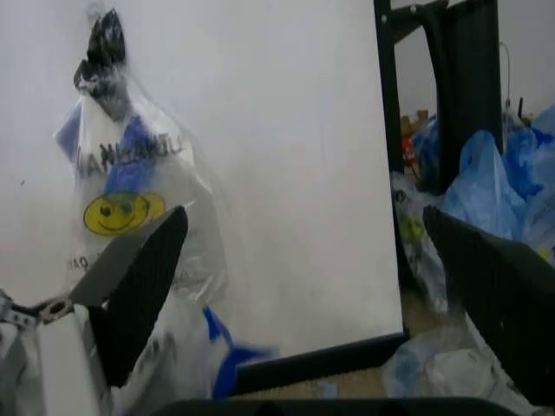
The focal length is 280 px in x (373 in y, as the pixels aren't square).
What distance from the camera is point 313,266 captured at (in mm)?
569

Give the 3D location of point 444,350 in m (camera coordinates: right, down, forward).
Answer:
(0.317, 0.196, 0.518)

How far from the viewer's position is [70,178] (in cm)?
56.5

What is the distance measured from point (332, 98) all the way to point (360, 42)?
8.9 centimetres

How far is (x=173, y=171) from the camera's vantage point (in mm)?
536

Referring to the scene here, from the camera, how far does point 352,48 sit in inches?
20.20

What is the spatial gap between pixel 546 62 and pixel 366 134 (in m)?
2.681

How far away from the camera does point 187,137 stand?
53.9cm

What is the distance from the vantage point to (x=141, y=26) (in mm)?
520

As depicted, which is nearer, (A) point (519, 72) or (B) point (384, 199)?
(B) point (384, 199)

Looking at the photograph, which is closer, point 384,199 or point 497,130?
point 384,199

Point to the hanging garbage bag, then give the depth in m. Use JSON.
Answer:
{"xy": [130, 191], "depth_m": 0.529}

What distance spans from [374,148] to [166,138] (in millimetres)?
394

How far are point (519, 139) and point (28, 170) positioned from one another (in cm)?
107.2

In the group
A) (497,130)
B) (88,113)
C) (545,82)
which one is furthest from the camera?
(545,82)

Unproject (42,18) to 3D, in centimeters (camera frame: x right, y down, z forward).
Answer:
(-43.7, -27.1, 52.5)

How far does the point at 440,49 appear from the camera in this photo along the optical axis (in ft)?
2.379

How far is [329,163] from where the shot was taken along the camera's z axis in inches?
21.33
